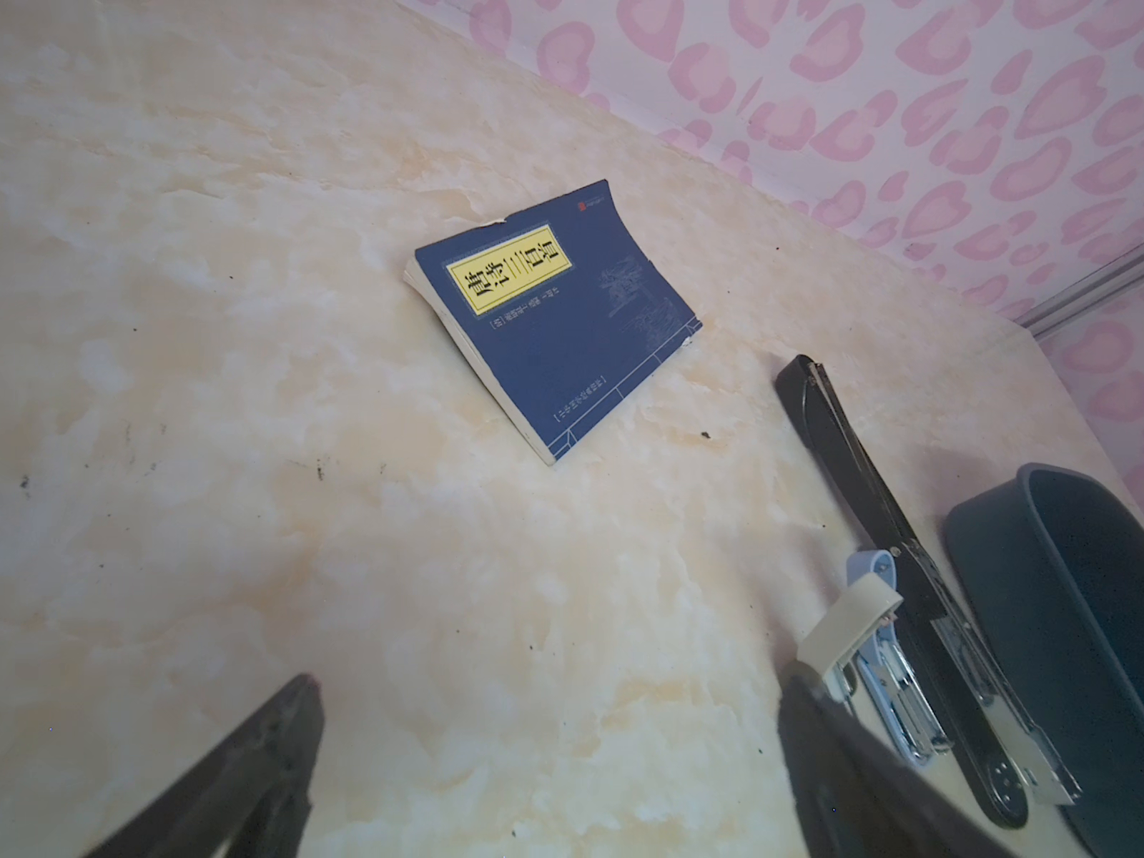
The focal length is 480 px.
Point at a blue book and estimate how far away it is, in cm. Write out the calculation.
Pixel: (561, 314)
Edges: (498, 221), (628, 393)
Size in the image = √((628 - 498)² + (393 - 221)²) = 216 px
Real size ≈ 12.8 cm
Distance = focal length × real size / size in the image = 480 × 12.8 / 216 = 28.4 cm
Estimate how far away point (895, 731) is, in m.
0.272
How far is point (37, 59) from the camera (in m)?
0.252
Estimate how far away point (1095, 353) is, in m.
0.679
